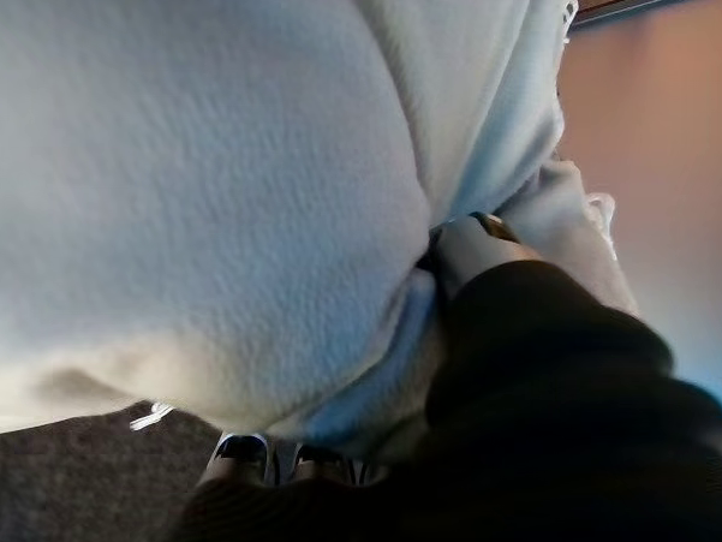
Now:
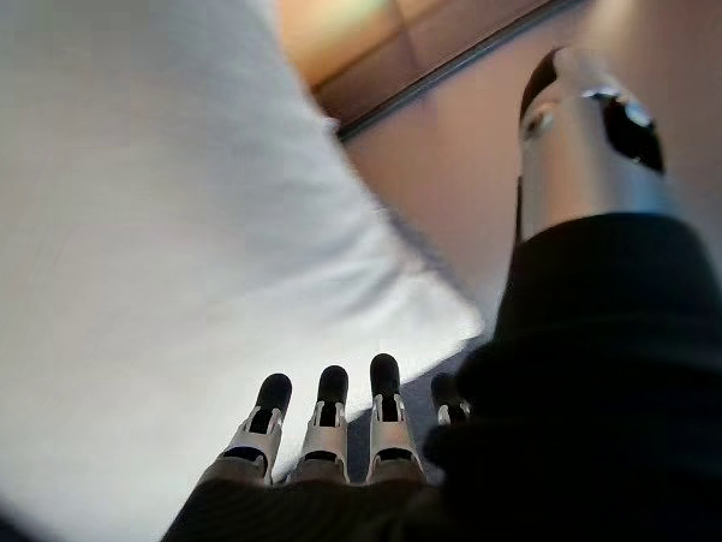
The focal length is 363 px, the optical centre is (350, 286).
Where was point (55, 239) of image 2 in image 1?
out of view
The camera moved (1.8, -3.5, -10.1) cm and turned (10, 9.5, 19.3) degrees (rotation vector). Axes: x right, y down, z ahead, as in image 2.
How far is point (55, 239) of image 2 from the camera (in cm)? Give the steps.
Same point in image 1: out of view, so can't triangulate
Depth by eye ~ 16.8 cm
